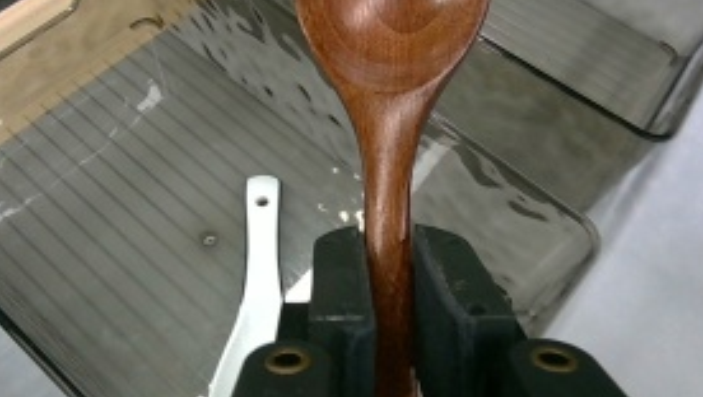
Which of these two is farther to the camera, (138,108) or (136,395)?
(138,108)

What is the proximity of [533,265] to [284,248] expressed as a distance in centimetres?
11.1

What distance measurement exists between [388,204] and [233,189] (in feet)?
0.620

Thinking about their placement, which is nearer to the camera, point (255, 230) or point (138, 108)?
point (255, 230)

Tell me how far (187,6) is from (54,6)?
62 mm

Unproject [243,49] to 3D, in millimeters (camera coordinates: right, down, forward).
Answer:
(-53, -73, 276)

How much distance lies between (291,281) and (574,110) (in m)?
0.140

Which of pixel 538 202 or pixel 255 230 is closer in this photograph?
pixel 538 202

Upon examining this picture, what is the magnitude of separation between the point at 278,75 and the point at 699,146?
0.773 feet

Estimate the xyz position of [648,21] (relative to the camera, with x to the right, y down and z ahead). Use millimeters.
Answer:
(178, -106, 342)

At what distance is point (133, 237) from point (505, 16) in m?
0.251

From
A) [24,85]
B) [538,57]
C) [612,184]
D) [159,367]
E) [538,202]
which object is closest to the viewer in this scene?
[538,202]

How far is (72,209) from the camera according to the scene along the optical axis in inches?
10.10

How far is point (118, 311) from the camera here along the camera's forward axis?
235mm

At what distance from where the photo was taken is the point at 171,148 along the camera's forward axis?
27.8 cm

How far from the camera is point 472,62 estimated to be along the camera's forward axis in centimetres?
24.2

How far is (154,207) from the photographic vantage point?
26.2cm

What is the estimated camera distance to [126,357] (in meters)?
0.226

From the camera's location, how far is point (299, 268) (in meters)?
0.253

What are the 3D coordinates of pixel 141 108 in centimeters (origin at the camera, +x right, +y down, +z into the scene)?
(-10.9, -4.7, 28.8)

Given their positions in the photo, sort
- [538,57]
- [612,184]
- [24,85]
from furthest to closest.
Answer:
1. [538,57]
2. [24,85]
3. [612,184]

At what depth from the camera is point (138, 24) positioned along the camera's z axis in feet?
1.007

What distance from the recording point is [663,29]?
339mm
